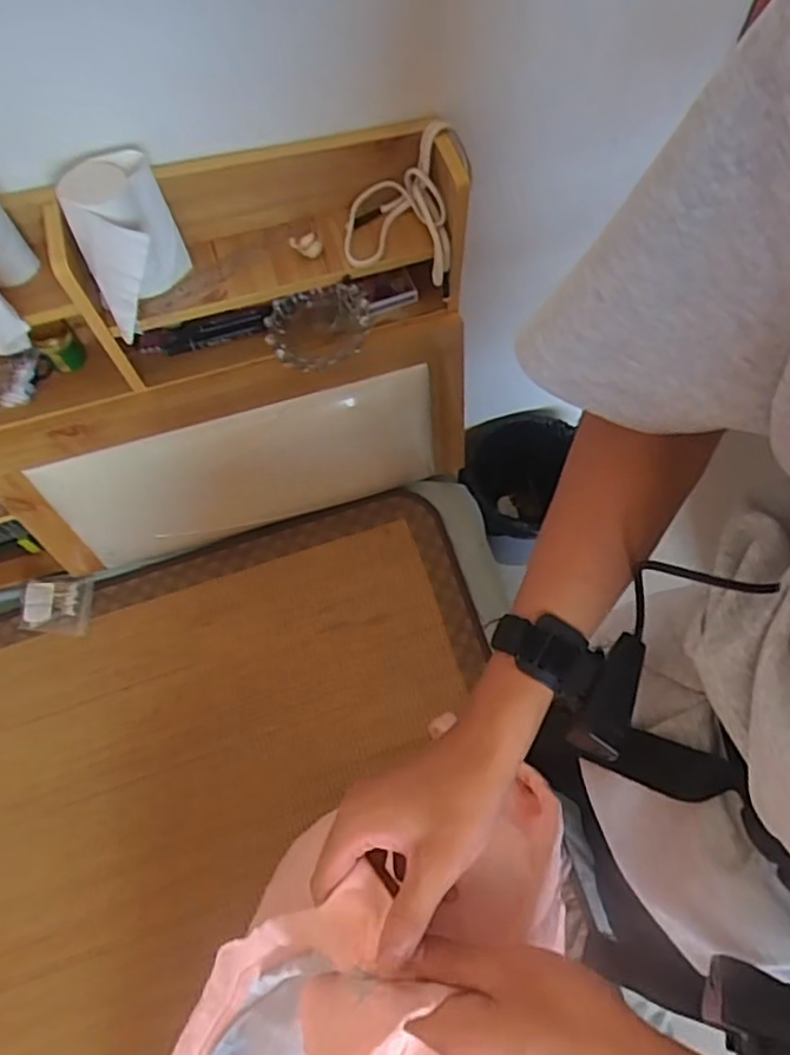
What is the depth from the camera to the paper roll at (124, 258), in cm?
67.1
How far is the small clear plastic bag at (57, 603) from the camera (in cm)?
100.9
